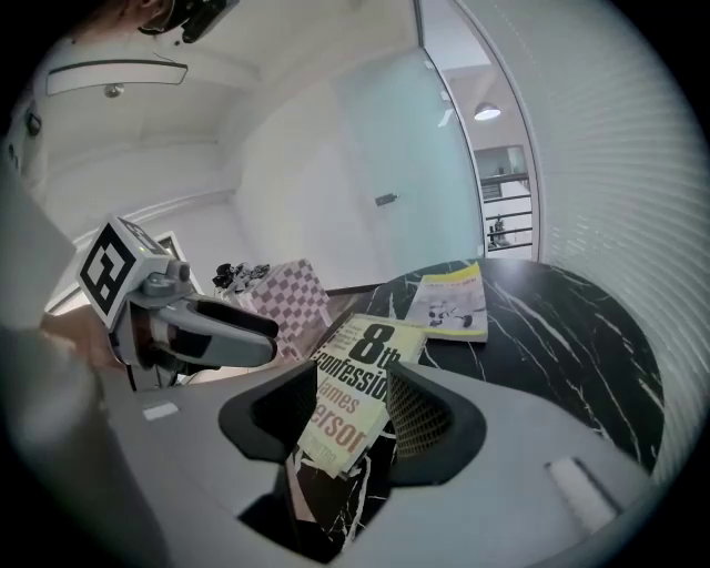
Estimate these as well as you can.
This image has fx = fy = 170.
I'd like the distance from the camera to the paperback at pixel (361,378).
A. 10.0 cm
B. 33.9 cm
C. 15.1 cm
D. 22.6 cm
D

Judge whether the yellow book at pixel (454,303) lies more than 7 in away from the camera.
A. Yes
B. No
A

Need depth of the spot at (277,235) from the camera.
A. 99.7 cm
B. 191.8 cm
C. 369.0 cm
B

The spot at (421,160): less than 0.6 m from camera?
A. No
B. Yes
A

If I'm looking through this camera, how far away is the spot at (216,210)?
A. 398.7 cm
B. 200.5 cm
B

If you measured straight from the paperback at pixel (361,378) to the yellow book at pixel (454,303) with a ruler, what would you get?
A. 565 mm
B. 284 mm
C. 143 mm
B

